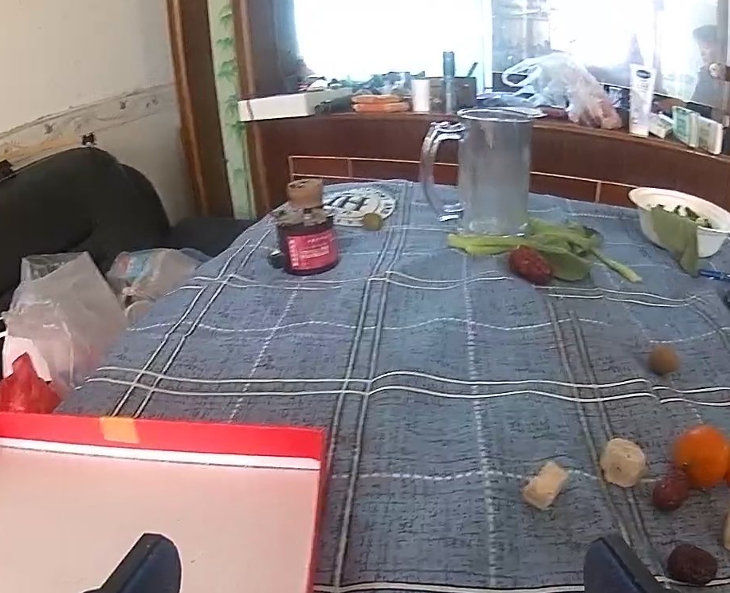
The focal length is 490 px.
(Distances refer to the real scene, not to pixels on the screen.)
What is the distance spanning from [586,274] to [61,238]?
1.11m

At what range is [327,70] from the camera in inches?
53.99

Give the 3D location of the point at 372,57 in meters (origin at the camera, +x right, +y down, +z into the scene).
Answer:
(0.016, -0.692, 1.297)

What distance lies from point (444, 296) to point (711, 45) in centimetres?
105.2

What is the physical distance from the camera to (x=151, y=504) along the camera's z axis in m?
0.22

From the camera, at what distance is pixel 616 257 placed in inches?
19.75

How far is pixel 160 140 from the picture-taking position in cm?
156.1

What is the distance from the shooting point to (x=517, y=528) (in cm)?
21.0

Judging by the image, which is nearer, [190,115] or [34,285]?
[34,285]

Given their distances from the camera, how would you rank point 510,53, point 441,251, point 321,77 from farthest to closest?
1. point 321,77
2. point 510,53
3. point 441,251

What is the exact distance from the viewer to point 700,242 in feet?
1.58

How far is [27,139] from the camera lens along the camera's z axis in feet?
3.60

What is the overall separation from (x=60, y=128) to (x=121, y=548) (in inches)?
55.75

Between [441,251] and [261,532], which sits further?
[441,251]

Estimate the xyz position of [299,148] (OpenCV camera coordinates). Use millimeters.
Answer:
(-172, -396, 1256)

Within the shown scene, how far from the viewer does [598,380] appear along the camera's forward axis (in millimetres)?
308

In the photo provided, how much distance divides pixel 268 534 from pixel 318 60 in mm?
1430

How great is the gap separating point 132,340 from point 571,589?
36.6 centimetres

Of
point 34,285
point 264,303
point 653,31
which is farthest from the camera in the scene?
point 653,31

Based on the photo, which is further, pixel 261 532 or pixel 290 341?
pixel 290 341

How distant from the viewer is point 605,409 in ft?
0.93

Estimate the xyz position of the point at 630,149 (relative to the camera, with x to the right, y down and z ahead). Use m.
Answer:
(0.542, -0.334, 0.894)

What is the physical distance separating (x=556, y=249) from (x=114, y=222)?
3.608 ft
